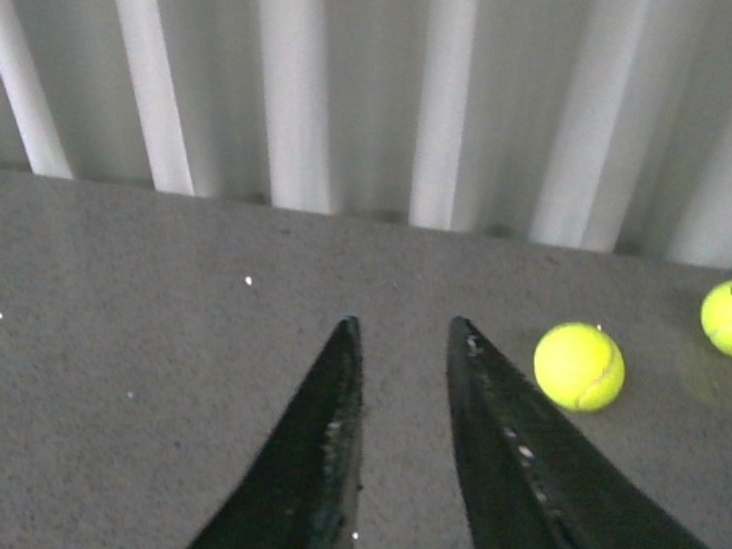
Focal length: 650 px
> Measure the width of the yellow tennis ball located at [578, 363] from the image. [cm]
About 6.6 centimeters across.
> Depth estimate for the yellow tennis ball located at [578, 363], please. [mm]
Estimated at 491 millimeters.
